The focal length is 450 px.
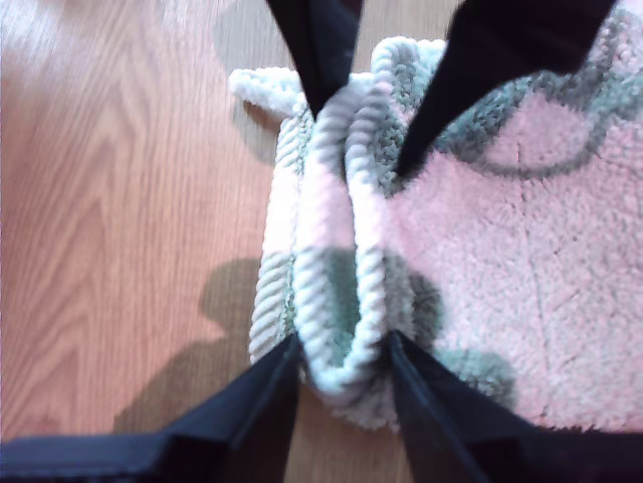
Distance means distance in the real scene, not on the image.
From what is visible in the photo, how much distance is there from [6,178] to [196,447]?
0.253 metres

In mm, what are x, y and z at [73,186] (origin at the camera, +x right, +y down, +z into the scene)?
(-132, -31, 238)

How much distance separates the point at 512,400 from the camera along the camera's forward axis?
0.447 feet

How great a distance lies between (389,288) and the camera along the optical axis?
0.463 ft

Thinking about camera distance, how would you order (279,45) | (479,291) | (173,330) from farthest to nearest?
(279,45) → (173,330) → (479,291)

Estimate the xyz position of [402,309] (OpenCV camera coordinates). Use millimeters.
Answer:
(23, 19, 142)

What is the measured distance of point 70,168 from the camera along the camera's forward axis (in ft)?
0.792

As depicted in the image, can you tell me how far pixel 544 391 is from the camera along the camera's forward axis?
0.135 meters

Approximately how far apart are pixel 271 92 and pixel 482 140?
0.099m

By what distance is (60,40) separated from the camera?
0.271 m

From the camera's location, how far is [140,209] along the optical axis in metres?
0.224

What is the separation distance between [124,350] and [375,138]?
144mm

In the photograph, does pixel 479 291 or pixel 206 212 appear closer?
pixel 479 291

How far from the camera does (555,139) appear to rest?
0.519ft

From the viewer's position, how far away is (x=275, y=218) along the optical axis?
0.188 metres

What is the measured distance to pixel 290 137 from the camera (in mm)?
200

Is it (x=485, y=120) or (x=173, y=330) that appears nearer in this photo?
(x=485, y=120)

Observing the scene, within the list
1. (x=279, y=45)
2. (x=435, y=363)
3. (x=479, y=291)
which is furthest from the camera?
(x=279, y=45)

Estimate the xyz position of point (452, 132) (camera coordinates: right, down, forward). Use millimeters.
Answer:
(47, -43, 171)

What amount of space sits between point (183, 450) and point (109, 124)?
0.228 meters

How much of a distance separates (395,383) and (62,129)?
0.232 m

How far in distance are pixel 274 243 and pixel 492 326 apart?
88mm

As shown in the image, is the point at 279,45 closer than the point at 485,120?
No
